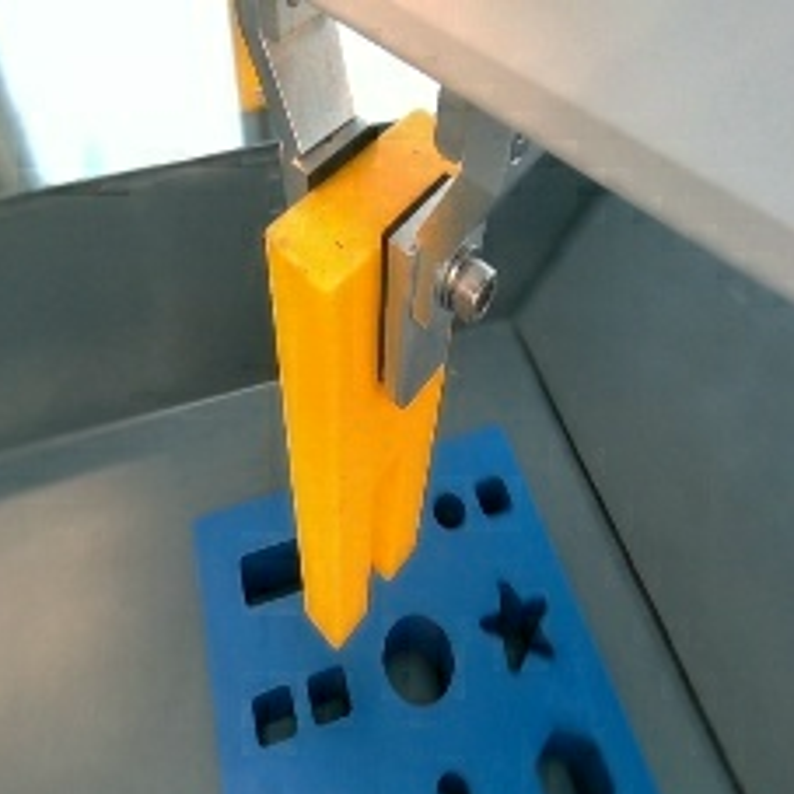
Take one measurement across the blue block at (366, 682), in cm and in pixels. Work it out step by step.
Physical span ≈ 22.6 cm
Edge pixels: (216, 699), (595, 657)
Apparent span = √((595 - 216)² + (699 - 657)²) = 381 px
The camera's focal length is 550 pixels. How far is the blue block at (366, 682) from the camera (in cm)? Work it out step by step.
Distance from the camera = focal length × physical span / apparent span = 550 × 22.6 / 381 = 32.6 cm
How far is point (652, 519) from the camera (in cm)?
39.5
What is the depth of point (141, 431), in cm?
46.1
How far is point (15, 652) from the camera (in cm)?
37.4
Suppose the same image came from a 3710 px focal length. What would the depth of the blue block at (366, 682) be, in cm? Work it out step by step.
Distance from the camera = focal length × physical span / apparent span = 3710 × 22.6 / 381 = 220.1 cm
